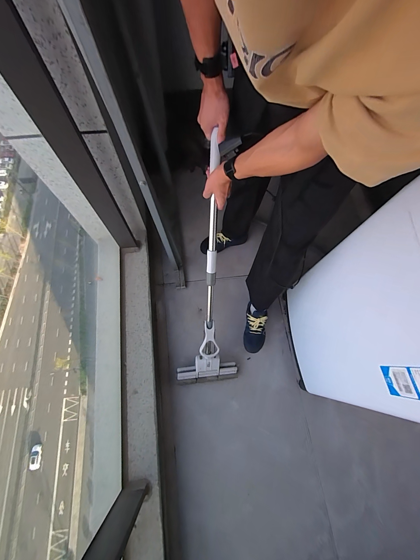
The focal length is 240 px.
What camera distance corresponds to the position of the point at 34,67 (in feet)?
1.467

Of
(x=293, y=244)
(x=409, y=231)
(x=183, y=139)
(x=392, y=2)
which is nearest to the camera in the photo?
(x=392, y=2)

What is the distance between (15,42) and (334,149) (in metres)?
0.558

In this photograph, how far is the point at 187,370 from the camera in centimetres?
106.2

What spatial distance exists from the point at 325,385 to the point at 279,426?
333 mm

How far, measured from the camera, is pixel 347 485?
3.329ft

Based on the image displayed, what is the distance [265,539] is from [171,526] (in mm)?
370

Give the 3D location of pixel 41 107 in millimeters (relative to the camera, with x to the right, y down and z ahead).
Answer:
(-362, -371, 511)

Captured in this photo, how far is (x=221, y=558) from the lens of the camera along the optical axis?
0.911m

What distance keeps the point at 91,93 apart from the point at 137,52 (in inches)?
16.71

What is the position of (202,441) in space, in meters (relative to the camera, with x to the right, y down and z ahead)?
(-0.033, 0.706, 1.043)

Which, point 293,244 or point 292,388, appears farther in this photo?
point 292,388

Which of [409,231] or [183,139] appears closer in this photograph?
[409,231]

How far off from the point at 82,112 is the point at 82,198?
0.373 m

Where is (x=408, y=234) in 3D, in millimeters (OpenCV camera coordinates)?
(414, -94, 496)

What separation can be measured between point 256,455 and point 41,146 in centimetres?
140.7

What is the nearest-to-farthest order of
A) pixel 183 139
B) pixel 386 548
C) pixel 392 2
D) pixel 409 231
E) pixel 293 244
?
pixel 392 2 < pixel 409 231 < pixel 293 244 < pixel 386 548 < pixel 183 139

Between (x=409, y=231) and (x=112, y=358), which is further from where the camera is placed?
(x=112, y=358)

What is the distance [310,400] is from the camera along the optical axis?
1104 millimetres

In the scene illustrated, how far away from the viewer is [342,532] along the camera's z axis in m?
0.956

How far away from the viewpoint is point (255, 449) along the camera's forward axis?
3.442ft

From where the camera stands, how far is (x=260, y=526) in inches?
37.60

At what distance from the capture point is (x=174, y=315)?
1224 millimetres
